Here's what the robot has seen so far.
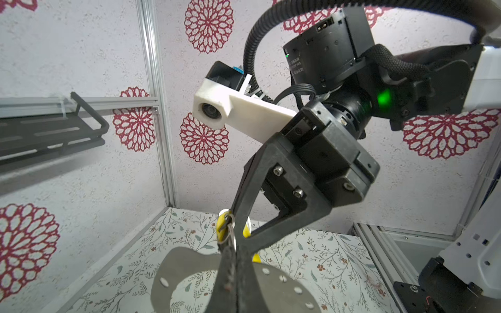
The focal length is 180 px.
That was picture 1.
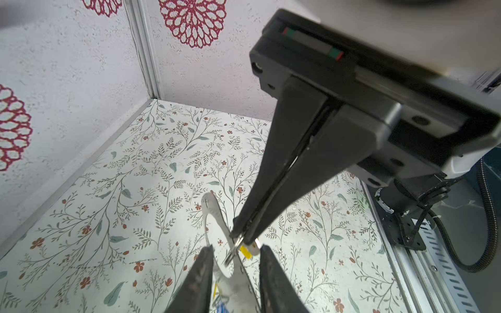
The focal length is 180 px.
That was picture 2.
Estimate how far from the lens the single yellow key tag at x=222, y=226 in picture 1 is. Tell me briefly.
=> 4.8 in, roughly.
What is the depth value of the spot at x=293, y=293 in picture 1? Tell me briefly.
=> 16.3 in from the camera.
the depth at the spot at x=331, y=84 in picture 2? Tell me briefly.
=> Somewhere near 2.9 in.
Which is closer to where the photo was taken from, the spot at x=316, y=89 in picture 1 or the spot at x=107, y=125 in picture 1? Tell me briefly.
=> The spot at x=316, y=89 in picture 1, I think.
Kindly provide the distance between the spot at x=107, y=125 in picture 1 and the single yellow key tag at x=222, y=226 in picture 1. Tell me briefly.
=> About 15.3 in.
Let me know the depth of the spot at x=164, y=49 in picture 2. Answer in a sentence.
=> I'd estimate 24.3 in.
